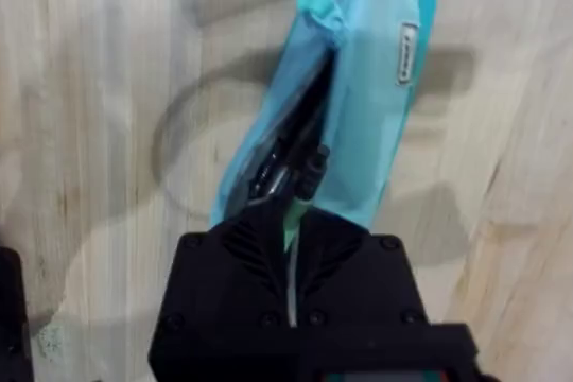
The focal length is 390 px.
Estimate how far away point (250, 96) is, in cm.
28.6
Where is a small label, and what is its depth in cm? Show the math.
Pixel: (409, 28)
Edge pixels: (405, 84), (409, 23)
Size in pixels = sqrt((409 - 405)**2 + (84 - 23)**2) = 61 px
Actual size ~ 3.3 cm
Depth = focal length * actual size / size in pixels = 390 * 3.3 / 61 = 21.1 cm
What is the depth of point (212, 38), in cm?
27.4
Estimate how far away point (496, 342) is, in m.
0.343
